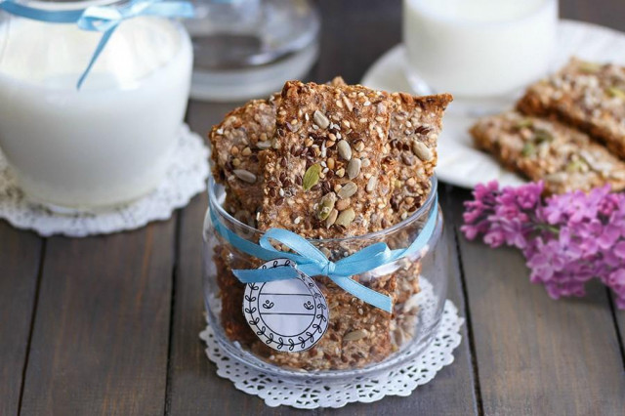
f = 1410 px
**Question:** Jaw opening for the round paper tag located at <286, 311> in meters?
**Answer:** 0.040

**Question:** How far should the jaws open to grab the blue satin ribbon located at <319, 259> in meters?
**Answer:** 0.008

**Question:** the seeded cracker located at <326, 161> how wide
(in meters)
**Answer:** 0.053

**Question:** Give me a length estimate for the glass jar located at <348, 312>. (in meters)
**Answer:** 0.106

